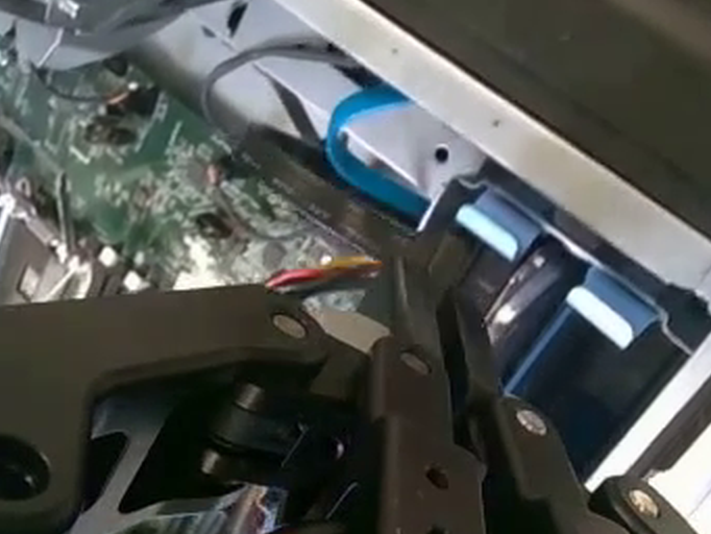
Prompt: which one is more distant the point at (71,403) or the point at (309,30)
Response: I think the point at (309,30).

Prompt: Identify whichever of the point at (324,44) and the point at (666,370) lies farther from the camera.
Response: Farther: the point at (324,44)

Prompt: Depth to the point at (668,176), please.
Response: It's 15.4 cm away.

Prompt: The point at (676,351) closer than the point at (330,82)? Write 1 for yes and 0 for no.
Response: 1

